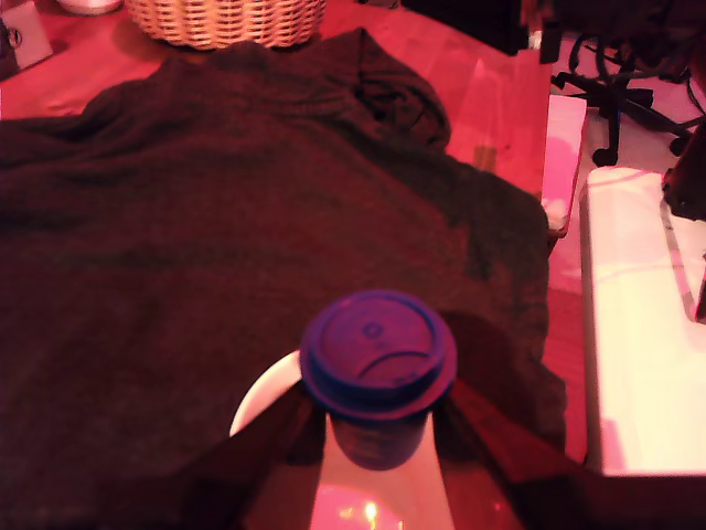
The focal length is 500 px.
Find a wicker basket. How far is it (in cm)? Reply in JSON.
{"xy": [225, 20], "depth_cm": 50.2}
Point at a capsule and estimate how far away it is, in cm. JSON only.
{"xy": [378, 354], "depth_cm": 10.7}
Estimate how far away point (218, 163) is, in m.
0.353
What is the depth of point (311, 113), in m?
0.381
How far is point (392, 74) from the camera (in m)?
0.441
